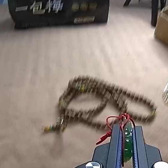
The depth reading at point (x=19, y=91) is 28.0 centimetres.
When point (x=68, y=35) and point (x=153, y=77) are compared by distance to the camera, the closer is point (x=153, y=77).
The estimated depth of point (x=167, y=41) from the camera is 34.2 centimetres.
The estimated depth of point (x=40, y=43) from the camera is 36.7 centimetres.
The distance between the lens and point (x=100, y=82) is 28.0 centimetres.
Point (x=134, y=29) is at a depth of 39.5 centimetres.
